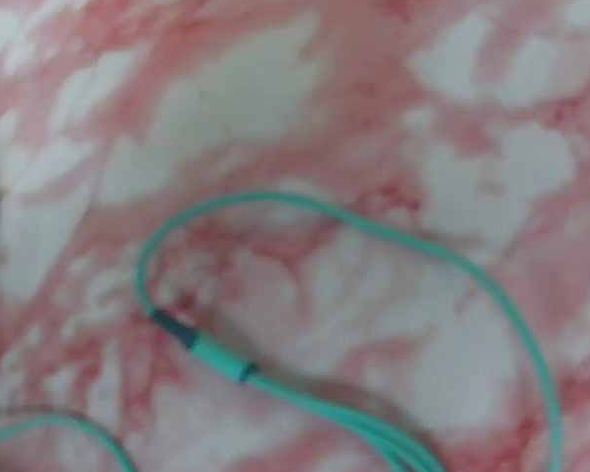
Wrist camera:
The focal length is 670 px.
the spot at pixel <408, 87> camera depth (millimeters):
232
the spot at pixel <395, 26> depth value (millimeters):
238
lens-to-spot at pixel <77, 75> distance (millimeters):
286
